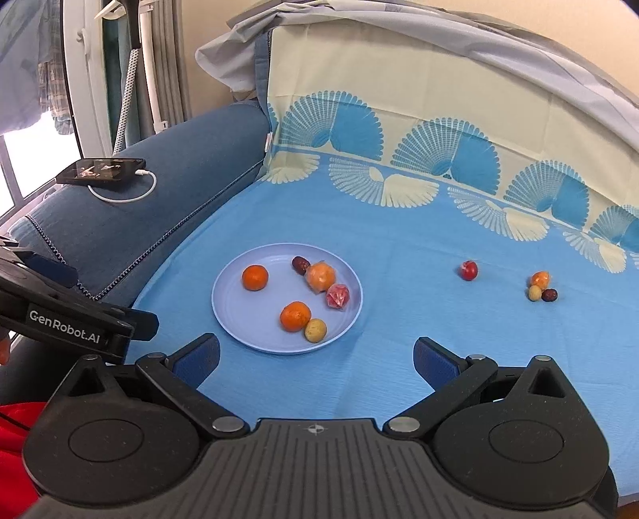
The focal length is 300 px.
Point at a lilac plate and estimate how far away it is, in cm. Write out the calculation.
Position in the image: (249, 316)
Edges: (211, 298), (362, 298)
Apparent span = 362 − 211 = 151 px
Physical span ≈ 19.3 cm
Distance from the camera = focal length × physical span ÷ apparent span = 300 × 19.3 ÷ 151 = 38.3 cm
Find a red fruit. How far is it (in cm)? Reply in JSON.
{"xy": [469, 271], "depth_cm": 42.9}
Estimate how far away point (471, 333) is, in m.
0.358
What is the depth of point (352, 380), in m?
0.309
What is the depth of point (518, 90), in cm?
48.2
